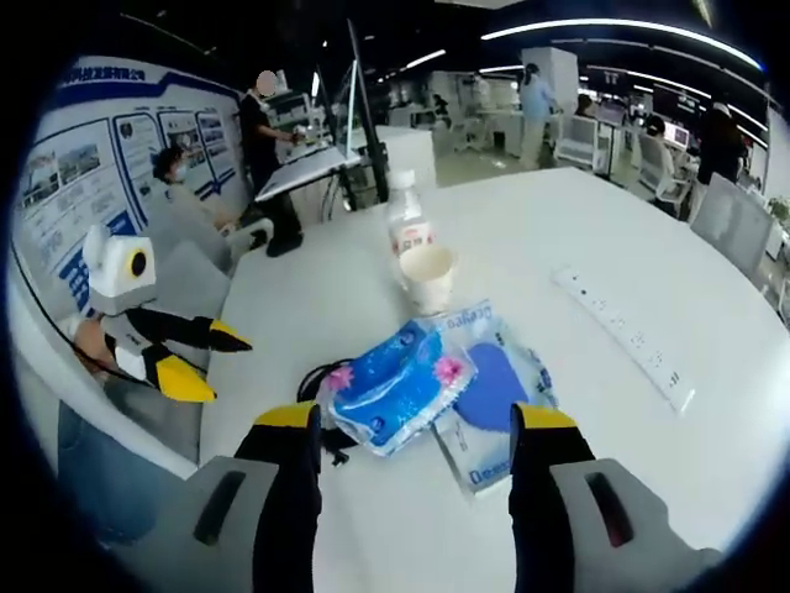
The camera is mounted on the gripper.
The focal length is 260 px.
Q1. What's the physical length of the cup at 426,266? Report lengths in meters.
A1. 0.088 m

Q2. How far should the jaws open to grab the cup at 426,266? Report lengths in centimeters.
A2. 5.4 cm

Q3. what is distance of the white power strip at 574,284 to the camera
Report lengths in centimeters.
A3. 35.1 cm

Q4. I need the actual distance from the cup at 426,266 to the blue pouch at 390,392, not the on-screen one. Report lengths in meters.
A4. 0.152 m

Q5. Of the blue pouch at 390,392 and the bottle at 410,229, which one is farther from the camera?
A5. The bottle

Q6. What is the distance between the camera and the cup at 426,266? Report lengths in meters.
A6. 0.310 m

